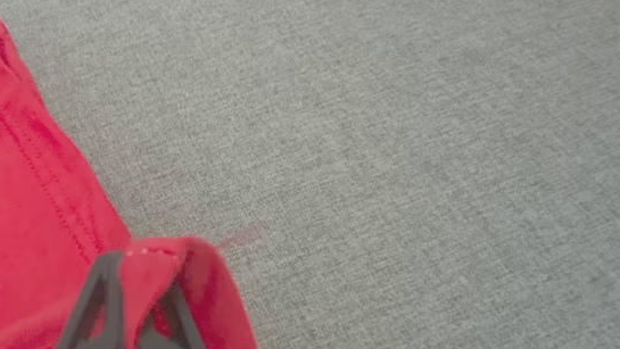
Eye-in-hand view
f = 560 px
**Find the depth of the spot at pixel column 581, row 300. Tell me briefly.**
The camera is separated from the spot at pixel column 581, row 300 by 6.7 inches.

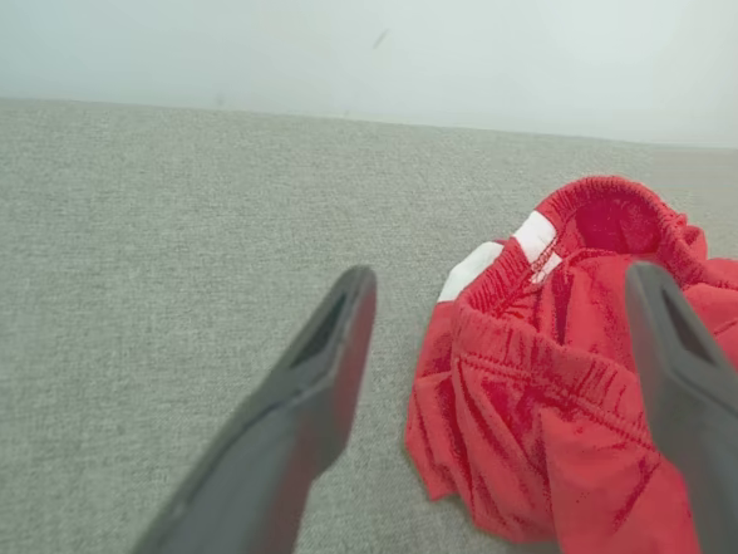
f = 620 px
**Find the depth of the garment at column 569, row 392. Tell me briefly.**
The camera is separated from the garment at column 569, row 392 by 7.0 inches.

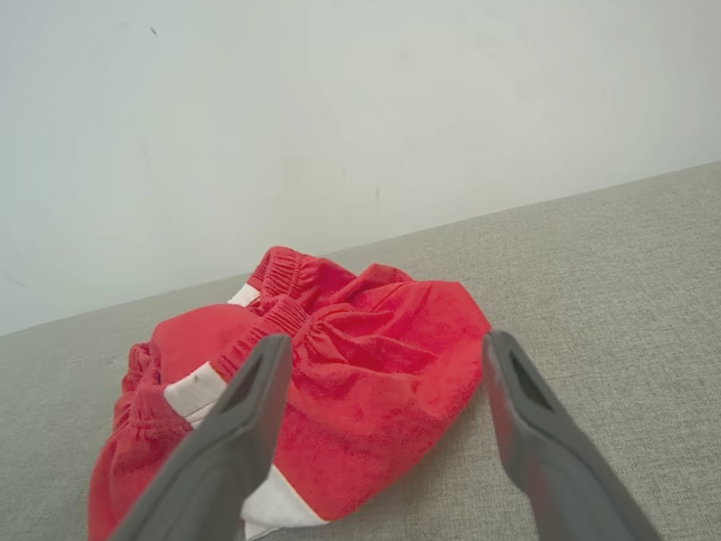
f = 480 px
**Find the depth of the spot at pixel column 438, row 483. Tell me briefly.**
The camera is separated from the spot at pixel column 438, row 483 by 7.6 inches.

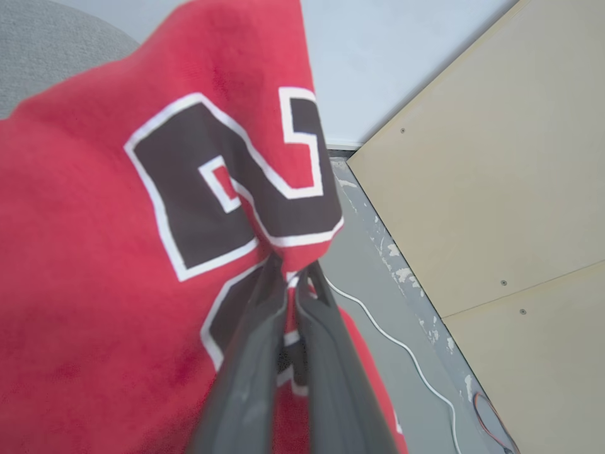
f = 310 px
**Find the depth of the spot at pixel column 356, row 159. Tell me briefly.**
The camera is separated from the spot at pixel column 356, row 159 by 39.5 inches.

